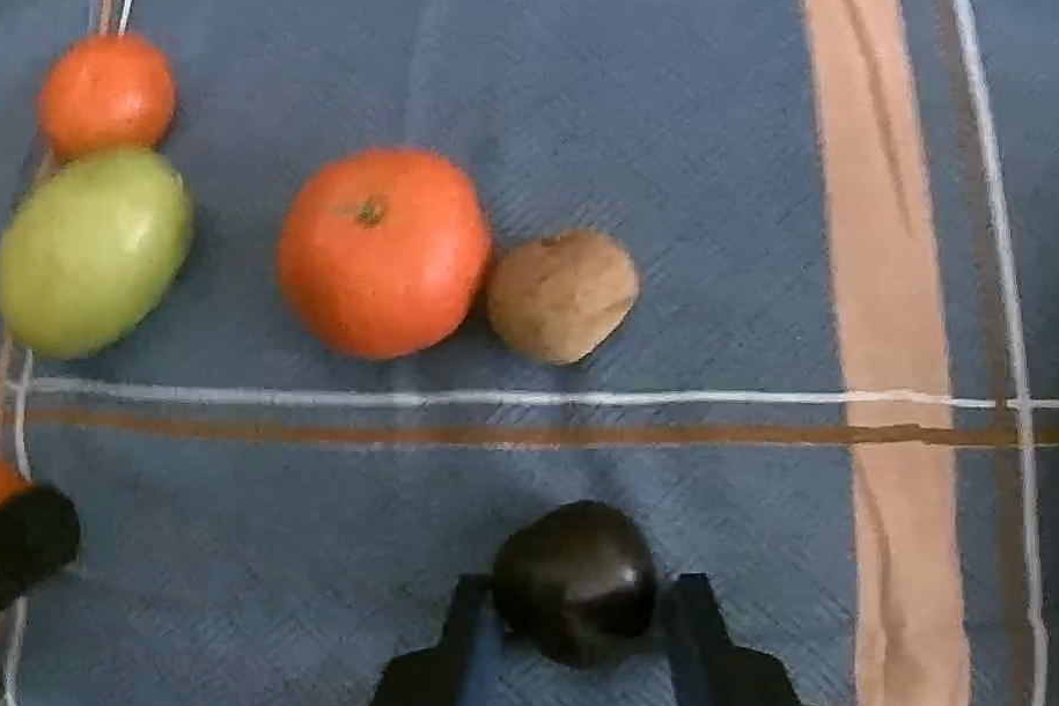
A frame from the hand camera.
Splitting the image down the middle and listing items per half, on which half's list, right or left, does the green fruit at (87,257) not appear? right
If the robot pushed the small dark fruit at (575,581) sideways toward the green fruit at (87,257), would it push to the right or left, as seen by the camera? left
